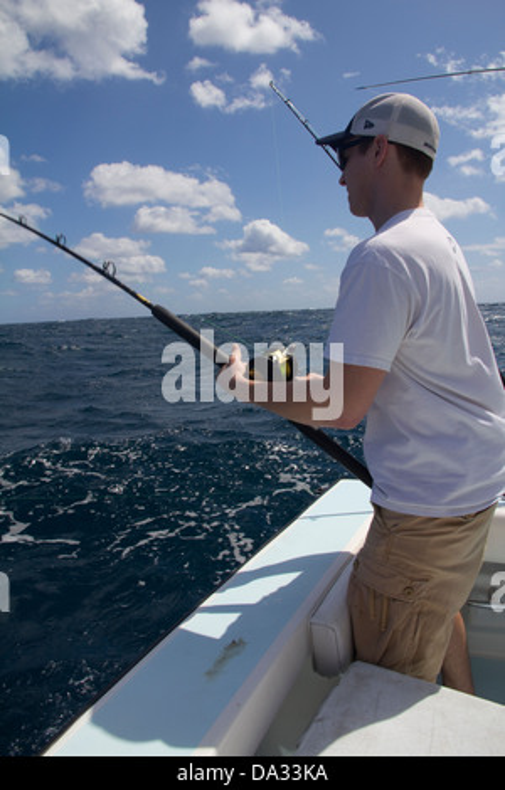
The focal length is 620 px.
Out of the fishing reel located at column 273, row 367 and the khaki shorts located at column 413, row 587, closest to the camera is the khaki shorts.
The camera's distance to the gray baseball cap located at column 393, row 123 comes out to 1.3 m.
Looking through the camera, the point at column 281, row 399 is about 1.3 m away.
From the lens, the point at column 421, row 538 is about 1.3 m away.
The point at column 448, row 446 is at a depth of 1.3 m.
